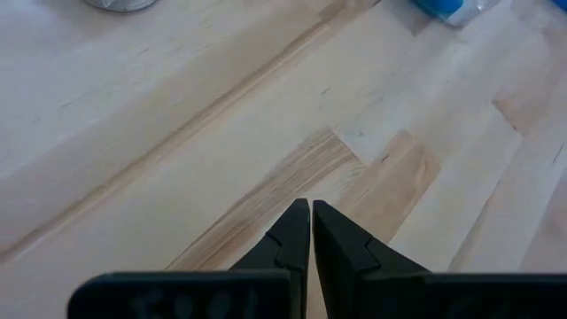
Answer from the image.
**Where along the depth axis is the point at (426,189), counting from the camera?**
21 cm from the camera.

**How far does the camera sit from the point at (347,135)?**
20 cm, roughly.

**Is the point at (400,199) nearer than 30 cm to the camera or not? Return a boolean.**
true

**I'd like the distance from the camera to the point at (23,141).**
Estimated at 15 cm.

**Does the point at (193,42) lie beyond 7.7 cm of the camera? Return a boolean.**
true

